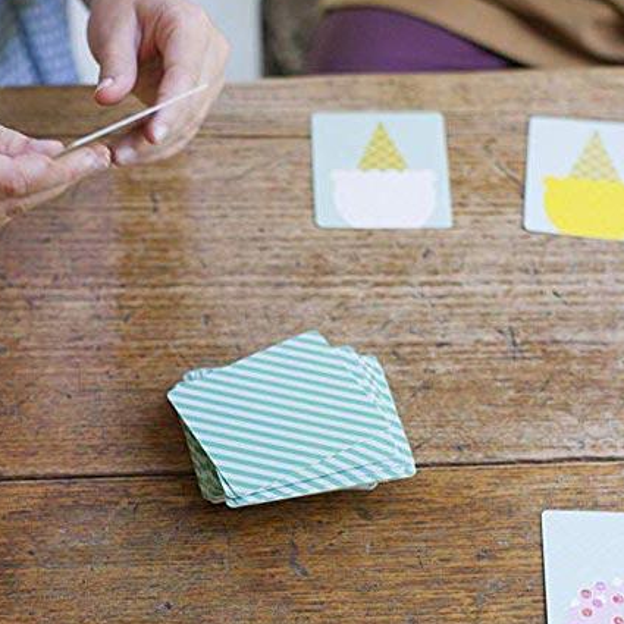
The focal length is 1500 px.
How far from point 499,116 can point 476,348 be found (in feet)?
0.68

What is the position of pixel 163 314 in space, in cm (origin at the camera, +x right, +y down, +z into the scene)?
(-10, 0, 98)

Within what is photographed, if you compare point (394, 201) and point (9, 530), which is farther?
point (394, 201)

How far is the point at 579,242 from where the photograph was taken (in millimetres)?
1029

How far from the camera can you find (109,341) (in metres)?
0.96

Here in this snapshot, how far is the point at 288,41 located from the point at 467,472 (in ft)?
2.65

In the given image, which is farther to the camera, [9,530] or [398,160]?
[398,160]

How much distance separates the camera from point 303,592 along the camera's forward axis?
34.0 inches

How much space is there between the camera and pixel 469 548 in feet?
2.92

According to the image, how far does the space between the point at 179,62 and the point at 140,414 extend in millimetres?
250

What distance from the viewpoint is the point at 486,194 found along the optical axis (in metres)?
1.05

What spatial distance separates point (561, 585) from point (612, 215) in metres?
0.28

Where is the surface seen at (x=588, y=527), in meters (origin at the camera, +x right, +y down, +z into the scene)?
(0.16, 0.13, 0.90)

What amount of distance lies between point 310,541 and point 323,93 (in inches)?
14.5

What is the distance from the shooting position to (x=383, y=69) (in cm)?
138

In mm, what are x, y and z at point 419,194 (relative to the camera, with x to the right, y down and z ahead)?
(74, -81, 1046)

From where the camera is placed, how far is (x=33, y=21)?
1.45 meters

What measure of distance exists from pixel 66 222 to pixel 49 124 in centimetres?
9

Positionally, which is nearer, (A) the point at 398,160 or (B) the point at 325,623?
(B) the point at 325,623

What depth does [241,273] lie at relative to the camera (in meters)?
1.00

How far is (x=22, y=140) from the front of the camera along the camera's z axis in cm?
94
